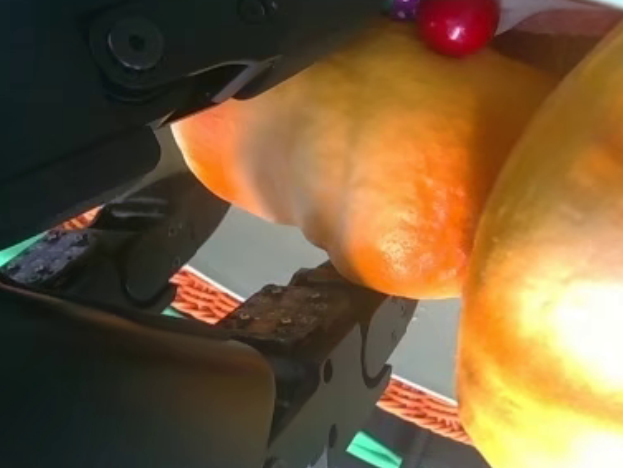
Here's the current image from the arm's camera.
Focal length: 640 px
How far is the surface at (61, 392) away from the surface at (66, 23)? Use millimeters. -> ~42 mm
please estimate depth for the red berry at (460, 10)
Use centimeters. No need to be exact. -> ~10 cm
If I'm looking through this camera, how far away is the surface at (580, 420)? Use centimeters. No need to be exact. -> ~9 cm
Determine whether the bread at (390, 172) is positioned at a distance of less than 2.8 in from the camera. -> no
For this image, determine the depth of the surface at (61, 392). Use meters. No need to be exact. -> ~0.06 m
